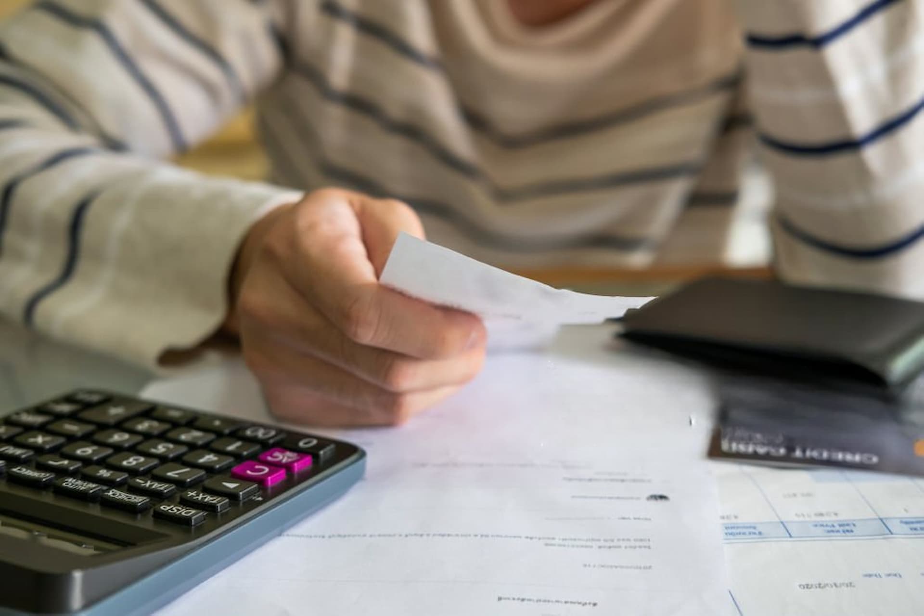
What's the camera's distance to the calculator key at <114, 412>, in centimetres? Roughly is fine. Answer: 43 cm
